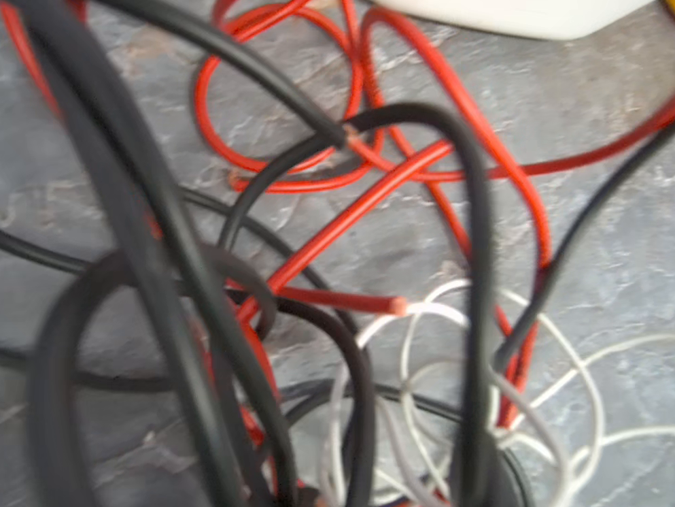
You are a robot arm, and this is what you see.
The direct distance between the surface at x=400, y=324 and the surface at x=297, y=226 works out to 1.7 inches.
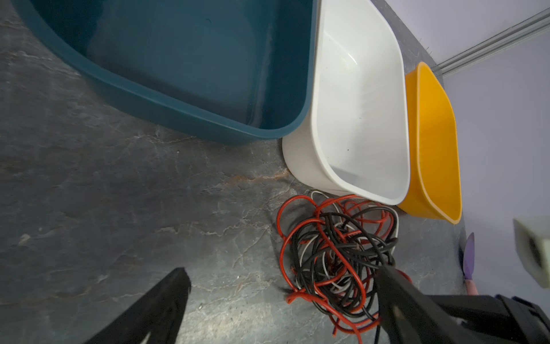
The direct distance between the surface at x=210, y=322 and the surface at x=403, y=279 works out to 5.7 inches.
